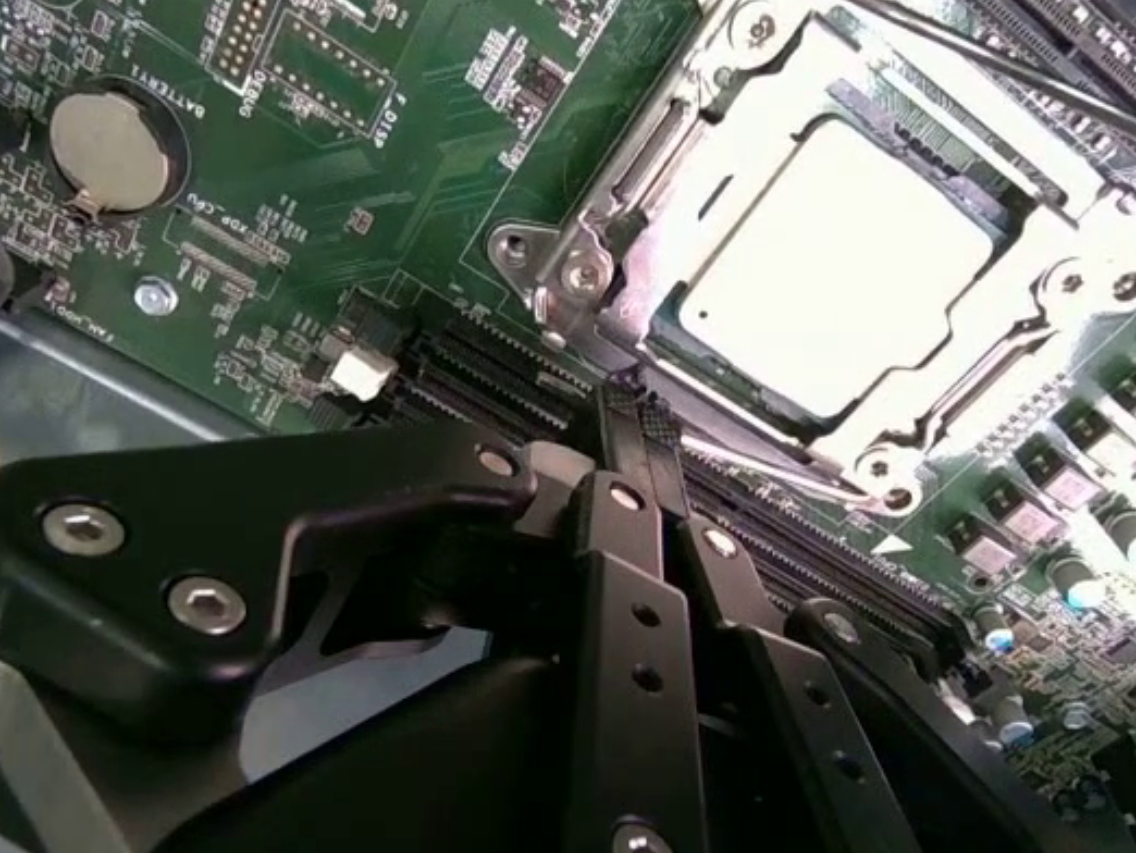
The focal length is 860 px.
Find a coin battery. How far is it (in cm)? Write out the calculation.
Position in the image: (114, 149)
Edge pixels: (54, 172), (179, 120)
Apparent size = √((179 − 54)² + (172 − 120)²) = 135 px
True size ≈ 2.4 cm
Distance from the camera = focal length × true size / apparent size = 860 × 2.4 / 135 = 15.3 cm
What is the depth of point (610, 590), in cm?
9.4
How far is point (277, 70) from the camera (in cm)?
14.1
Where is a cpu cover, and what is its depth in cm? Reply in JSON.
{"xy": [667, 162], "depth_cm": 13.9}
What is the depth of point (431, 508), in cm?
9.9
